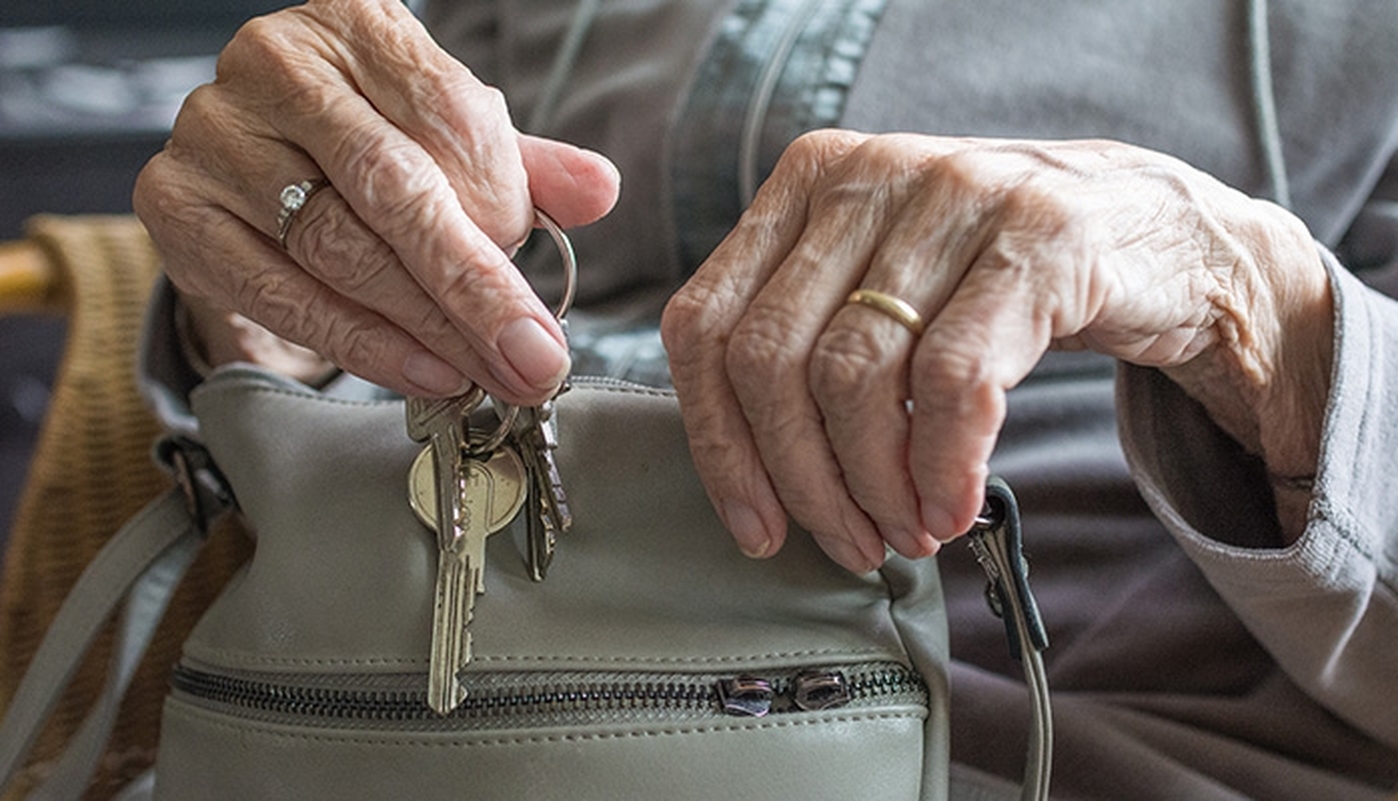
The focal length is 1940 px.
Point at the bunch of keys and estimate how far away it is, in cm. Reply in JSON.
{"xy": [483, 497], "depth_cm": 44.8}
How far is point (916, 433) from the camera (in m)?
0.396
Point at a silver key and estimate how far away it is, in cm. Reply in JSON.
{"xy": [543, 487], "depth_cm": 44.5}
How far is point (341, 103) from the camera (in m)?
0.452
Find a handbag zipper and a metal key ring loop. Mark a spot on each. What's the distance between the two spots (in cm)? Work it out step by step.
Handbag zipper: at (549, 693), depth ≈ 43.0 cm
Metal key ring loop: at (559, 313), depth ≈ 44.6 cm
Offset across the image ≈ 8.5 cm
Depth offset = 44.6 - 43.0 = 1.6 cm
Straight-line distance = sqrt(offset across the image^2 + depth offset^2) = sqrt(8.5^2 + 1.6^2) = 8.6 cm
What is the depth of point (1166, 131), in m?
0.541
